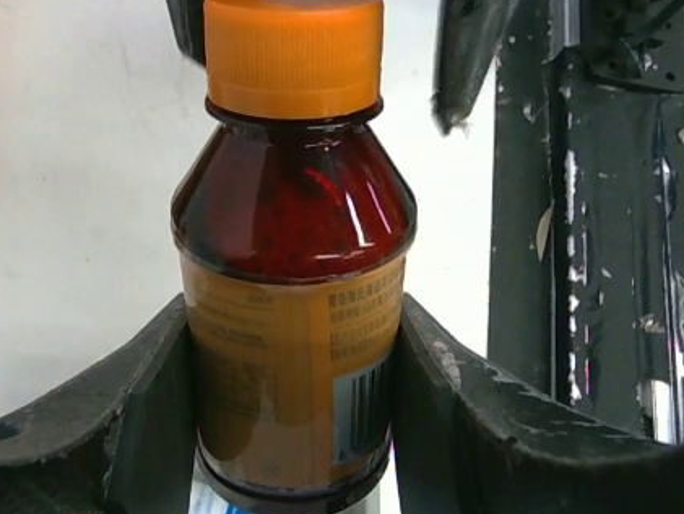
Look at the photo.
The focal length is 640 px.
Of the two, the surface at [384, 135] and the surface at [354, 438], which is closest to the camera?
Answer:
the surface at [354, 438]
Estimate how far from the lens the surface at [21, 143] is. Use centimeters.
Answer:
33.2 centimeters
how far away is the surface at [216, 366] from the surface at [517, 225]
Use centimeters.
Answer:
30.1 centimeters
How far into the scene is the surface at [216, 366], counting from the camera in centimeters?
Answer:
11.2 centimeters
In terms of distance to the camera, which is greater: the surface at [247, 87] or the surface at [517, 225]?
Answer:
the surface at [517, 225]
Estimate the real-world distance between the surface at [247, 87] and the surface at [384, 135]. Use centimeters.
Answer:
29.1 centimeters
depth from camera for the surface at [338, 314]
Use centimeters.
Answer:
10.3 centimeters
